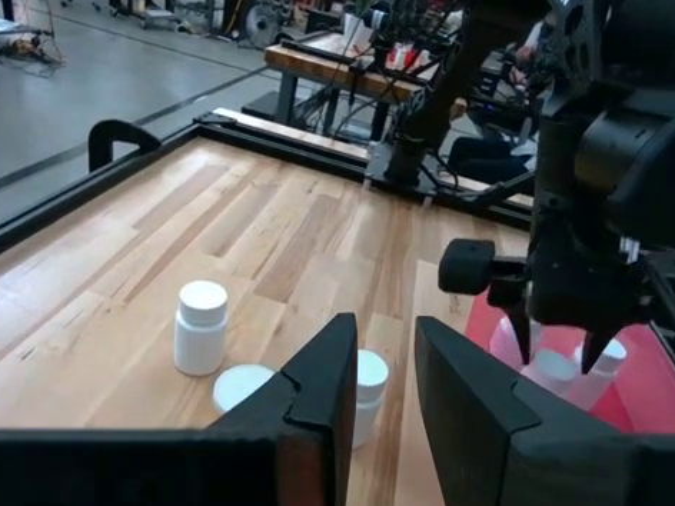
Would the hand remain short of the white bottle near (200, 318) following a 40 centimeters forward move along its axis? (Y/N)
N.
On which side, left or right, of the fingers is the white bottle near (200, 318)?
left
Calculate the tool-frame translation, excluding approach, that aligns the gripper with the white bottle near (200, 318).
12.2 centimeters to the left, 10.4 centimeters down.
